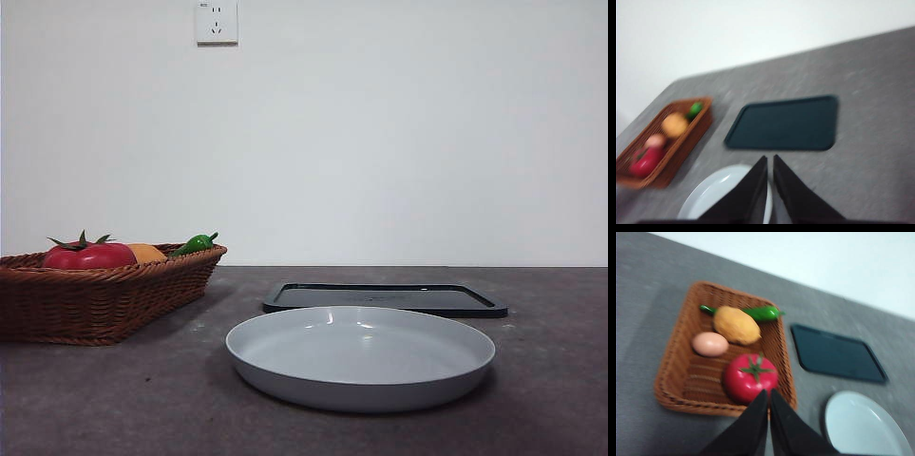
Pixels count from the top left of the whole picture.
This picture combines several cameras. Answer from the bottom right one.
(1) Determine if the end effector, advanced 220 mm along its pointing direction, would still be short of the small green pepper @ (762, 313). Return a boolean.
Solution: true
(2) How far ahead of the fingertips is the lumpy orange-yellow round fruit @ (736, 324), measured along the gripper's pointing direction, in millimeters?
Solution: 271 mm
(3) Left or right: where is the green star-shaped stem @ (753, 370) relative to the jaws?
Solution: left
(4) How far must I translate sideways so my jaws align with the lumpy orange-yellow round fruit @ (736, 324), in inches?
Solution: 2.4 in to the left
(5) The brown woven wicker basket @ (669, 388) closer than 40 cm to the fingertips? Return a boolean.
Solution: true
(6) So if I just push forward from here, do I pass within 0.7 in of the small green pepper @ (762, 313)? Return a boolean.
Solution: false
